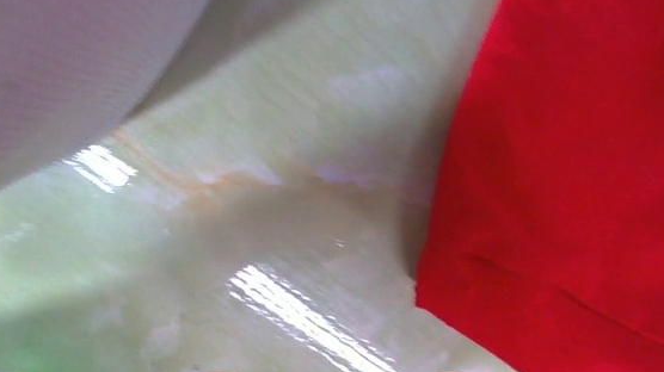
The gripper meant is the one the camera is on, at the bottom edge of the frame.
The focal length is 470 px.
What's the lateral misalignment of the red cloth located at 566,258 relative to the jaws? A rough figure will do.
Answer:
I'd say 0.07 m to the right.
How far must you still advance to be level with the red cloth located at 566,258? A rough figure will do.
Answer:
Looks like 0.04 m.
